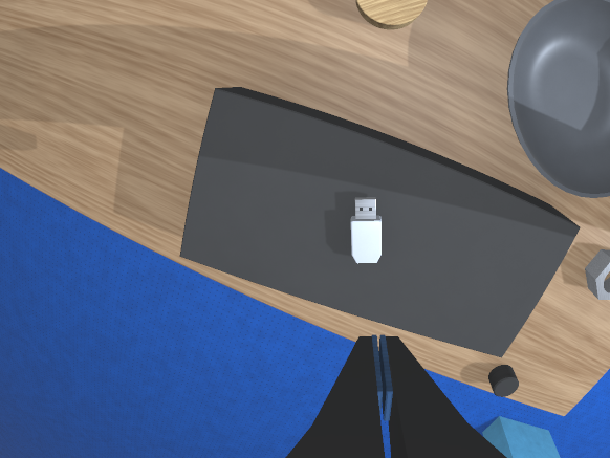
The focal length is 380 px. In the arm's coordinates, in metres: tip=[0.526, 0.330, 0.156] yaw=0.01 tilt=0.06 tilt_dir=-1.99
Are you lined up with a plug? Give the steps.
Plug: pixel (366, 231)
Going straight down, the gripper lands at: (370, 229)
Error right in the picture ~ -0.002 m
Error up in the picture ~ -0.001 m
Picture right, in the arm's axes = (cos(yaw), sin(yaw)) = (cos(0.01), sin(0.01)) = (1.000, 0.010)
Picture up, in the arm's axes = (-sin(yaw), cos(yaw)) = (-0.010, 1.000)
Move = error right * picture right + error up * picture up = -0.002 * (1.000, 0.010) + (-0.001) * (-0.010, 1.000) = (-0.002, -0.001) m
New position = tip + move = (0.526, 0.330) + (-0.002, -0.001) = (0.524, 0.329) m
Distance to move = sqrt((-0.002)**2 + (-0.001)**2) = 0.002 m
Lined up (within 0.02 m)? 0.002 < 0.02, so yes
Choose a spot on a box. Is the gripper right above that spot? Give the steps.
Box: pixel (430, 211)
Going straight down, the gripper lands at: (370, 229)
Error right in the picture ~ 0.035 m
Error up in the picture ~ 0.009 m
Picture right, in the arm's axes = (cos(yaw), sin(yaw)) = (cos(0.01), sin(0.01)) = (1.000, 0.010)
Picture up, in the arm's axes = (-sin(yaw), cos(yaw)) = (-0.010, 1.000)
Move = error right * picture right + error up * picture up = 0.035 * (1.000, 0.010) + 0.009 * (-0.010, 1.000) = (0.035, 0.009) m
New position = tip + move = (0.526, 0.330) + (0.035, 0.009) = (0.561, 0.339) m
Distance to move = sqrt(0.035**2 + 0.009**2) = 0.036 m
Lined up (within 0.02 m)? 0.036 >= 0.02, so no
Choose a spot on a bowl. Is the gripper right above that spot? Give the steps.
Bowl: pixel (589, 95)
Going straight down, the gripper lands at: (370, 229)
Error right in the picture ~ 0.163 m
Error up in the picture ~ 0.090 m
Picture right, in the arm's axes = (cos(yaw), sin(yaw)) = (cos(0.01), sin(0.01)) = (1.000, 0.010)
Picture up, in the arm's axes = (-sin(yaw), cos(yaw)) = (-0.010, 1.000)
Move = error right * picture right + error up * picture up = 0.163 * (1.000, 0.010) + 0.090 * (-0.010, 1.000) = (0.162, 0.092) m
New position = tip + move = (0.526, 0.330) + (0.162, 0.092) = (0.688, 0.422) m
Distance to move = sqrt(0.162**2 + 0.092**2) = 0.186 m
Lined up (within 0.02 m)? 0.186 >= 0.02, so no
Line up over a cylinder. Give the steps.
Cylinder: pixel (503, 380)
Going straight down, the gripper lands at: (370, 229)
Error right in the picture ~ 0.130 m
Error up in the picture ~ -0.158 m
Picture right, in the arm's axes = (cos(yaw), sin(yaw)) = (cos(0.01), sin(0.01)) = (1.000, 0.010)
Picture up, in the arm's axes = (-sin(yaw), cos(yaw)) = (-0.010, 1.000)
Move = error right * picture right + error up * picture up = 0.130 * (1.000, 0.010) + (-0.158) * (-0.010, 1.000) = (0.132, -0.157) m
New position = tip + move = (0.526, 0.330) + (0.132, -0.157) = (0.658, 0.173) m
Distance to move = sqrt(0.132**2 + (-0.157)**2) = 0.205 m
Lined up before the move (within 0.02 m)? 0.205 >= 0.02, so no
